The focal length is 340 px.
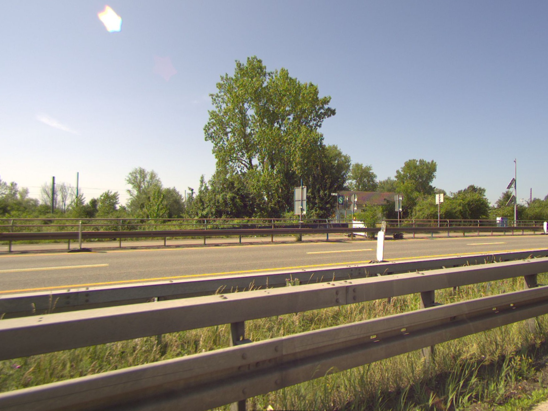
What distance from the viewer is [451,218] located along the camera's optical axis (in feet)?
110

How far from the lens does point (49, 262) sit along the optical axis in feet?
36.3

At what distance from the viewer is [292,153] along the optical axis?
102 feet

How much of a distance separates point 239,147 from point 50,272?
110 ft

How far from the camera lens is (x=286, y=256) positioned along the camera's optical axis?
1332 centimetres

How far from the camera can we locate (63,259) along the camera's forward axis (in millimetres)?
11595

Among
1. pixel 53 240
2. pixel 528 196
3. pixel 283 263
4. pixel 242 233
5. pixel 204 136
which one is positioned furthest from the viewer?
pixel 528 196

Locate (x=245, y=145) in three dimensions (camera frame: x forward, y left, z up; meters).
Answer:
(39.39, 3.26, 6.70)

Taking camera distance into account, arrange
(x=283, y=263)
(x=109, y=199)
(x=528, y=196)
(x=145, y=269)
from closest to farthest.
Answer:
(x=145, y=269)
(x=283, y=263)
(x=109, y=199)
(x=528, y=196)

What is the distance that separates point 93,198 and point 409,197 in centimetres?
5410

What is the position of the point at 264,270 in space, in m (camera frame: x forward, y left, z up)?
(10.49, 0.29, -1.93)

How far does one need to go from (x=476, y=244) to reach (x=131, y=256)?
18.1 meters

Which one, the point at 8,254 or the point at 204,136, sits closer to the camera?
the point at 8,254

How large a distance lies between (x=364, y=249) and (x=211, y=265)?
7.77m

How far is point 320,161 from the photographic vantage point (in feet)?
97.0

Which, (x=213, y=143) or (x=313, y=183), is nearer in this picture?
(x=313, y=183)

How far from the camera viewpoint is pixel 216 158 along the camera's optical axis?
37.1 m

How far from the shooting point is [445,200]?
3332 centimetres

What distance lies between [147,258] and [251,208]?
628 inches

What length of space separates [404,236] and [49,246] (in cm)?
2028

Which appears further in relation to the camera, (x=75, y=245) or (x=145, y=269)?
(x=75, y=245)

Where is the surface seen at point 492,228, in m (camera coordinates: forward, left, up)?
(33.55, -22.28, -2.27)

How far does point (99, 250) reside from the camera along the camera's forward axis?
1397 cm
